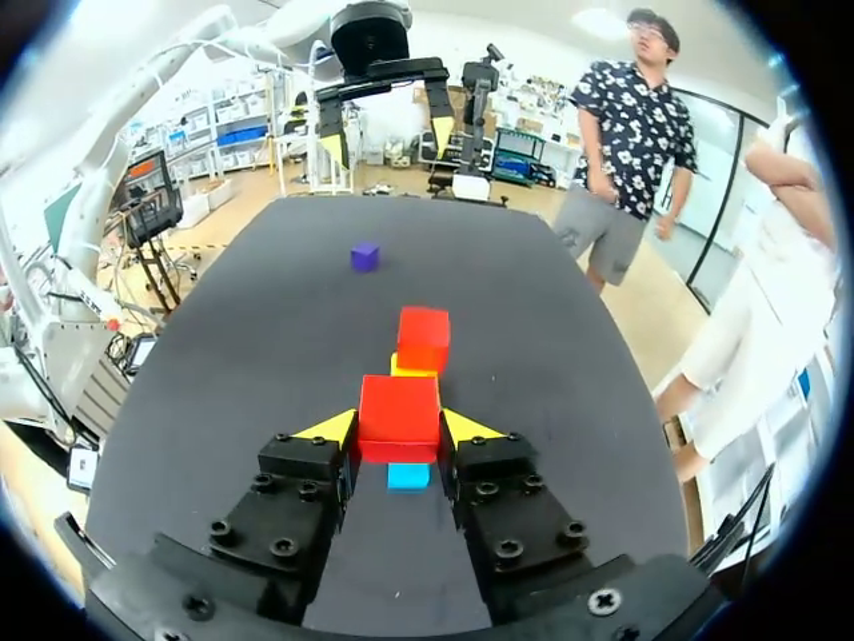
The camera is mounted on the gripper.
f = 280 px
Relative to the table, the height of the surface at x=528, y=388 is 0.0 cm.
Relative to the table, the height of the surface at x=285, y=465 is 16.2 cm.
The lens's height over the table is 24.0 cm.
